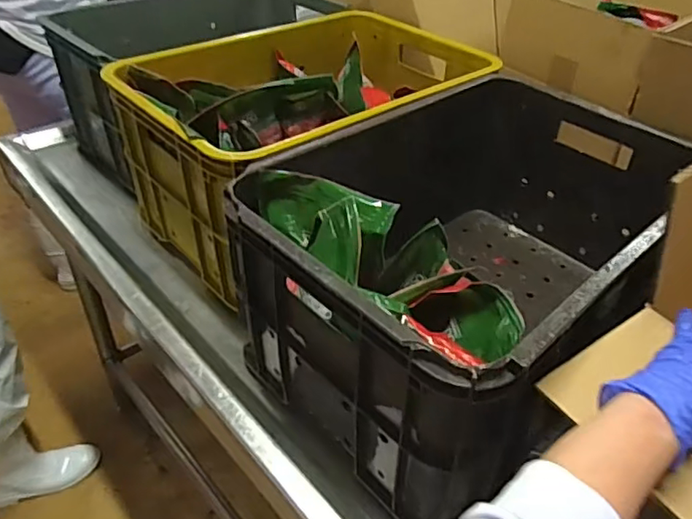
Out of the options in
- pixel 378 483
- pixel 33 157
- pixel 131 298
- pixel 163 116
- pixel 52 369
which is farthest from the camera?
pixel 52 369

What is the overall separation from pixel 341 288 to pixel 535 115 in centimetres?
51.1

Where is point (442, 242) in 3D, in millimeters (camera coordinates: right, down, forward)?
(111, -20, 647)

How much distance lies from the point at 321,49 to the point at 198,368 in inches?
25.70

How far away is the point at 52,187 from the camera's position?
3.357 ft

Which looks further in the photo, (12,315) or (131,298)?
(12,315)

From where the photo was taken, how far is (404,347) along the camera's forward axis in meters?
0.427

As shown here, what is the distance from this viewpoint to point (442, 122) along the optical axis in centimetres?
78.2

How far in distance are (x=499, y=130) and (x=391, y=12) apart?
35.0 cm

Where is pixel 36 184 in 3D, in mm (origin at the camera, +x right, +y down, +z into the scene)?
(-542, -133, 1026)

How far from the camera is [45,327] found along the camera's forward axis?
2.132 metres

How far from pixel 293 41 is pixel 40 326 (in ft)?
5.273

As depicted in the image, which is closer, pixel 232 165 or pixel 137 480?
pixel 232 165

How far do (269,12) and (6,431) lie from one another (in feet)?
3.595

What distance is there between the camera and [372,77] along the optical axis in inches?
42.43

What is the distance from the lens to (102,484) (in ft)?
4.972

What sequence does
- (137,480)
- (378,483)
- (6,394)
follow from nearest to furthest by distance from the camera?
(378,483), (6,394), (137,480)

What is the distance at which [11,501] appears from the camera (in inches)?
57.83

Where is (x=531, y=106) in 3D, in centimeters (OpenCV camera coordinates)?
(27.4, -22.7, 81.4)

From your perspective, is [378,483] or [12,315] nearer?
[378,483]

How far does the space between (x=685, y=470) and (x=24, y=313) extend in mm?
2226

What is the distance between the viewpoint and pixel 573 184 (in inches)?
32.68

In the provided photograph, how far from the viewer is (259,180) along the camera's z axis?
0.618 meters
